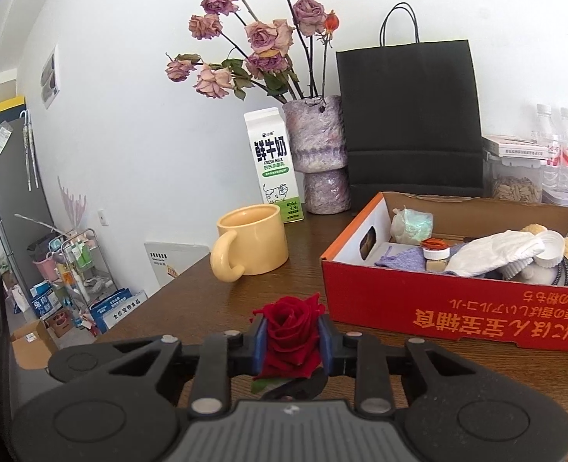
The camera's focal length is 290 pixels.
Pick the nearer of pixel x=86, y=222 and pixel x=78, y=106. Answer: pixel x=78, y=106
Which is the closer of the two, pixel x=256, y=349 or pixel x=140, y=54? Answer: pixel x=256, y=349
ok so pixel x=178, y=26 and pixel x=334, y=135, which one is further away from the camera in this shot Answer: pixel x=178, y=26
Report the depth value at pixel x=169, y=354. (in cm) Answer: approximately 7.7 cm
